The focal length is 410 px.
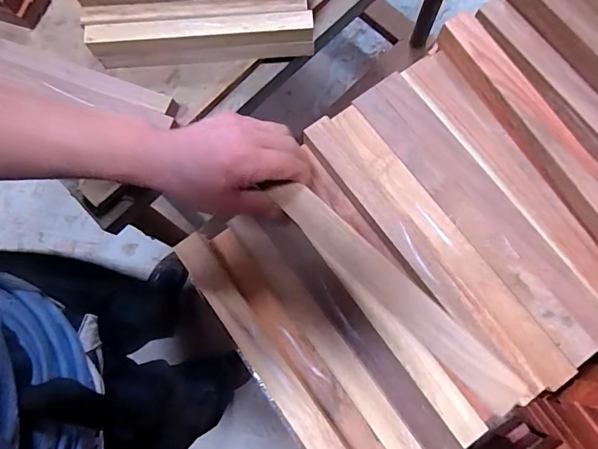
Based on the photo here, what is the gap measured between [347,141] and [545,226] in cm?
20.9

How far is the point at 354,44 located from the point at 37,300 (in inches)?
54.30

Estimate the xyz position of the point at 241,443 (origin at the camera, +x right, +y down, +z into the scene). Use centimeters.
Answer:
(-16.4, 62.1, 115.7)

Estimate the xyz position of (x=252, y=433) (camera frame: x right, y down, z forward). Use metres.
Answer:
(-0.133, 0.597, 1.168)

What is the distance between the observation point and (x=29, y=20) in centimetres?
64.5

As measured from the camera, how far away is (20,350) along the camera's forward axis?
0.320 m

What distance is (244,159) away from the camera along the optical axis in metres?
0.329

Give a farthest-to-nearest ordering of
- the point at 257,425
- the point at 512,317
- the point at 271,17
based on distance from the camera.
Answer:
the point at 257,425, the point at 271,17, the point at 512,317

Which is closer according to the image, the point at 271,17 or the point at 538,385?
the point at 538,385

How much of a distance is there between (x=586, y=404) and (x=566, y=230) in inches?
6.11

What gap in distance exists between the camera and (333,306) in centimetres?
41.8

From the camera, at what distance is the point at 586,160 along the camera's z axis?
384mm

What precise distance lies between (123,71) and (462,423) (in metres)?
0.653

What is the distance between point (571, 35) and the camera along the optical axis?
413mm

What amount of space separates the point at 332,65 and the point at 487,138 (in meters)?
1.064

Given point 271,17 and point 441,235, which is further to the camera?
point 271,17

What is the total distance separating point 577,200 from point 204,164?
0.347m

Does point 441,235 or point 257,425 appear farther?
point 257,425

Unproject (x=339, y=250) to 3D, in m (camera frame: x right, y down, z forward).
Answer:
(0.035, 0.023, 0.352)

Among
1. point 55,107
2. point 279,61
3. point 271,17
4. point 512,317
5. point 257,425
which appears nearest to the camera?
point 55,107

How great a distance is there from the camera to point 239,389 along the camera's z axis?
4.063 feet

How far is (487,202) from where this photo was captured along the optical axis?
40.2cm

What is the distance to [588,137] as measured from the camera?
0.428m
